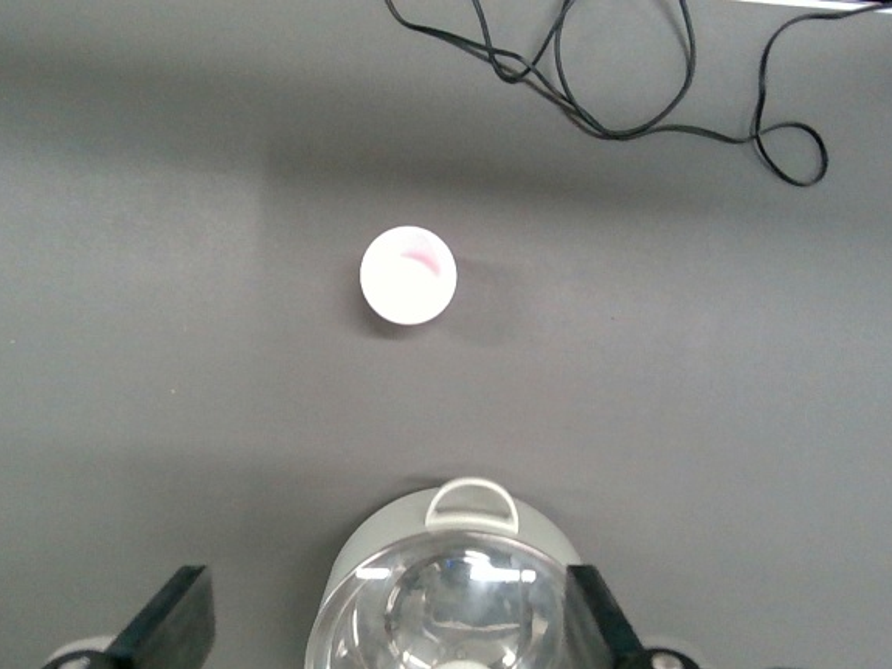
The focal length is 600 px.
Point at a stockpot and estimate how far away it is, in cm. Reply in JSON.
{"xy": [456, 637], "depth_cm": 55.7}
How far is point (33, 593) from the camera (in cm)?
59.2
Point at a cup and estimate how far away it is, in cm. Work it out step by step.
Pixel: (408, 277)
Edge pixels: (407, 225), (407, 325)
Apparent size = 325 - 225 = 100 px
Real size ≈ 8.5 cm
Distance = focal length * real size / apparent size = 600 * 8.5 / 100 = 51.0 cm
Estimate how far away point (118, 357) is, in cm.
57.3
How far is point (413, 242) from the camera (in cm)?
52.2
